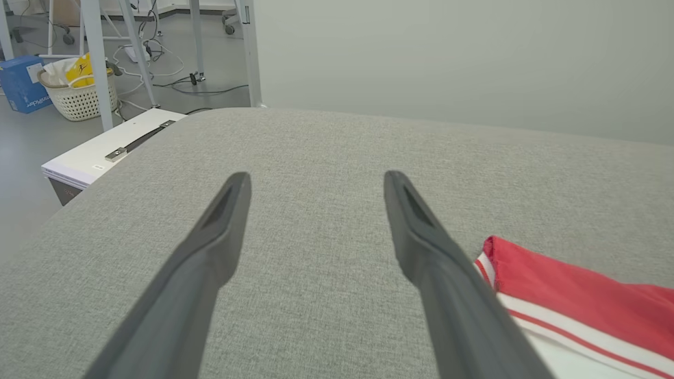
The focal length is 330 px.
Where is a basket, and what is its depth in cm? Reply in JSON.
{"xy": [74, 100], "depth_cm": 131.1}
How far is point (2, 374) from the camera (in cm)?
18.7
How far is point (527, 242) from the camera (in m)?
0.251
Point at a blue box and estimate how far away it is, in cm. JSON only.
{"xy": [16, 70], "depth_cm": 132.8}
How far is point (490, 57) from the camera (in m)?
0.584
